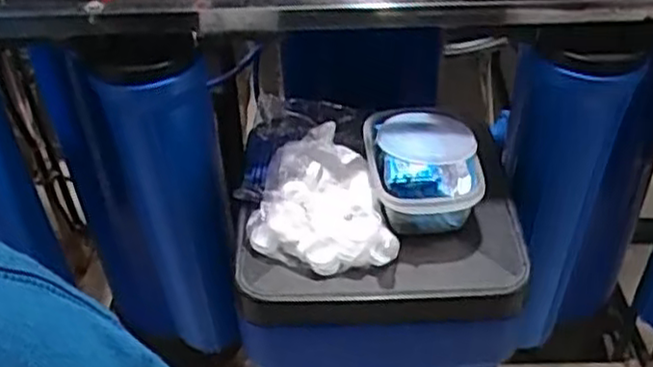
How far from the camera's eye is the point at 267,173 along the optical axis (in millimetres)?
867

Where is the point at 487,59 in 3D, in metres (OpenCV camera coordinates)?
(0.425, -0.327, 1.918)

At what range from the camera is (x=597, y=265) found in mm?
1425

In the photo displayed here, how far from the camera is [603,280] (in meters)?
1.458

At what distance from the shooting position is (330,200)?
2.659ft

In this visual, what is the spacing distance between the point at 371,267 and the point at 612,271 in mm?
823

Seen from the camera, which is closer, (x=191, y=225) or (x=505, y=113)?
(x=191, y=225)

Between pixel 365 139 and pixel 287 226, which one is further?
pixel 365 139

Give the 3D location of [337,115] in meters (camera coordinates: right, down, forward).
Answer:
(0.015, -0.090, 0.957)

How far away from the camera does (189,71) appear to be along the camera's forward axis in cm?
83.8

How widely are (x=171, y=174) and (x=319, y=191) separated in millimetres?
178

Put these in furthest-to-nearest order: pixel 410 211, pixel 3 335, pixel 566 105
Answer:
pixel 566 105 → pixel 410 211 → pixel 3 335

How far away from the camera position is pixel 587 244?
1367mm

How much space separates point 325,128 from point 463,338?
0.981ft

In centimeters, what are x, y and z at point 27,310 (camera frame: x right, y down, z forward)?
(-8.4, 3.6, 20.8)

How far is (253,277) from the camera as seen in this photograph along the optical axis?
805 millimetres

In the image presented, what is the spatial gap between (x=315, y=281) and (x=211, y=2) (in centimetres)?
31.5

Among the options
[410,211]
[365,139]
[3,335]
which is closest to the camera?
[3,335]

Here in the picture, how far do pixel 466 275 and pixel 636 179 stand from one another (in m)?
0.571

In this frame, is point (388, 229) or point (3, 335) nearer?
point (3, 335)

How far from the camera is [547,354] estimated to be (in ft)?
5.126

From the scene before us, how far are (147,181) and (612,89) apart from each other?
1.785ft

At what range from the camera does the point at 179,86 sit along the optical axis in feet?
2.778
